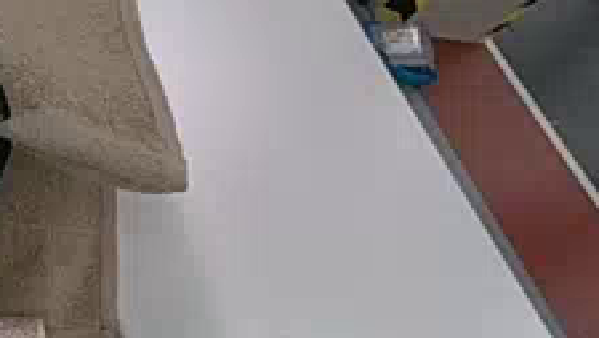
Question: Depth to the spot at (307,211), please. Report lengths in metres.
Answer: Roughly 0.404 metres

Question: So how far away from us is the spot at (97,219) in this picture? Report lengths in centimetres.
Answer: Roughly 27.4 centimetres

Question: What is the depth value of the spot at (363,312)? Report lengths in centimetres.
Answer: Roughly 38.8 centimetres

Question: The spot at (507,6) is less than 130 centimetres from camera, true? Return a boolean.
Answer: False

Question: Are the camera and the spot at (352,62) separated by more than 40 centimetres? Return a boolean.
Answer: True

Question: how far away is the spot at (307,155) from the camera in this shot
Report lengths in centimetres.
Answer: Roughly 43.5 centimetres

